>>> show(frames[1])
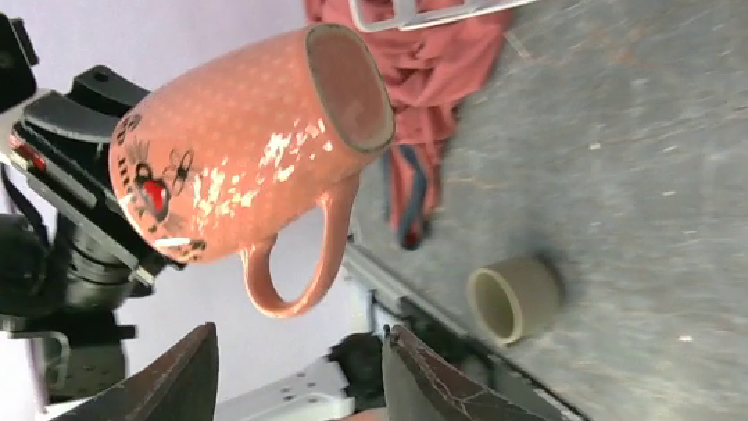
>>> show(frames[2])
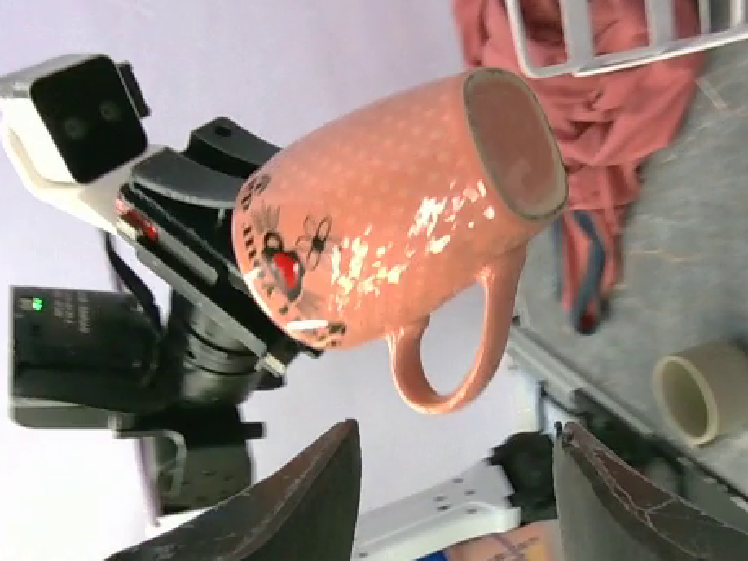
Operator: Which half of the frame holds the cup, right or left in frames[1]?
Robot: Right.
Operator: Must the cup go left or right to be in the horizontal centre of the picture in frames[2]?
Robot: Left.
